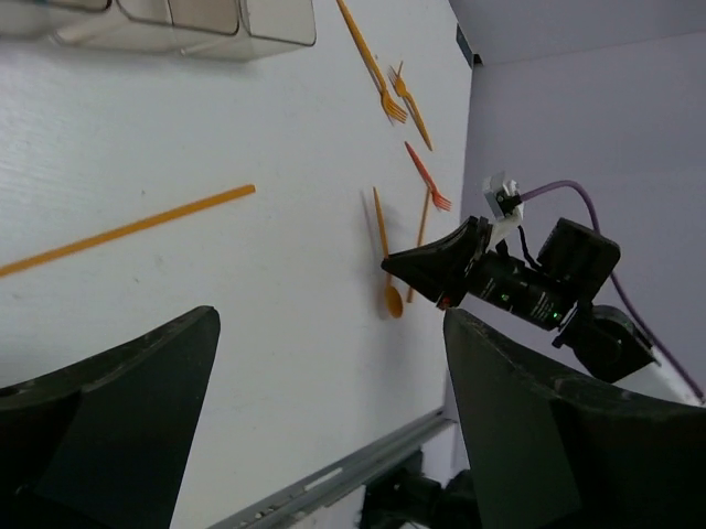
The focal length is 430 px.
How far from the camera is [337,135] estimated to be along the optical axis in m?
0.457

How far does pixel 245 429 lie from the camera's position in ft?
1.202

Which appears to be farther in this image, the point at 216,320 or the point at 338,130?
the point at 338,130

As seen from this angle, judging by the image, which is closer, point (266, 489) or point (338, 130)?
point (266, 489)

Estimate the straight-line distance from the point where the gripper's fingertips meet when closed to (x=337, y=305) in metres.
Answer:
0.331

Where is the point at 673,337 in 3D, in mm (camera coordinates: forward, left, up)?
(718, -551, -116)

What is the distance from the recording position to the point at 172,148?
289 millimetres

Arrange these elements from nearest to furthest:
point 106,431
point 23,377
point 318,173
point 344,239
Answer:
point 106,431 < point 23,377 < point 318,173 < point 344,239

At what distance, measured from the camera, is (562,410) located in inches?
2.64

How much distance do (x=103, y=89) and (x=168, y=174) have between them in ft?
0.200

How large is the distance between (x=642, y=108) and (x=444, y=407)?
65.6cm

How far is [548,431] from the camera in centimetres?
7.2

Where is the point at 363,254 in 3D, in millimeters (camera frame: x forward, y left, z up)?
(522, -22, 18)

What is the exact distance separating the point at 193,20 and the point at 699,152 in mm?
831

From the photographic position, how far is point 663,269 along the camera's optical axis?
0.732 meters

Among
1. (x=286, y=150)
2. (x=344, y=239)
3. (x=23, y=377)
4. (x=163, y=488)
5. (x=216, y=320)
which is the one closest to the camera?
(x=163, y=488)

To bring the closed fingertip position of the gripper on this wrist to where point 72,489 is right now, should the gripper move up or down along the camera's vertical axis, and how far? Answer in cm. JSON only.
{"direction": "down", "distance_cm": 2.1}

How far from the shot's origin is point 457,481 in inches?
22.87

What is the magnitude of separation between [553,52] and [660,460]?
977 mm

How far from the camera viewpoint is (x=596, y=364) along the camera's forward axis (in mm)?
437

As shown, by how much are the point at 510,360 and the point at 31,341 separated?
0.784 feet

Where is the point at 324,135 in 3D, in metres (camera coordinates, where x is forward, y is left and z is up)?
(0.437, 0.020, 0.135)

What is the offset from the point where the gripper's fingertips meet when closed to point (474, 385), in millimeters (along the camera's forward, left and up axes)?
(-37, -39, -14)

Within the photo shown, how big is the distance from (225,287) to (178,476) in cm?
22.8

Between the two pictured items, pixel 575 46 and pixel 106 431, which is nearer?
pixel 106 431

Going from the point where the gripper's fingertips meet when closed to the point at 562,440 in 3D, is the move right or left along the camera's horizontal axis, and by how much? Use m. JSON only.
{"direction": "right", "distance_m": 0.039}

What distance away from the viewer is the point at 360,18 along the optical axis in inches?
18.81
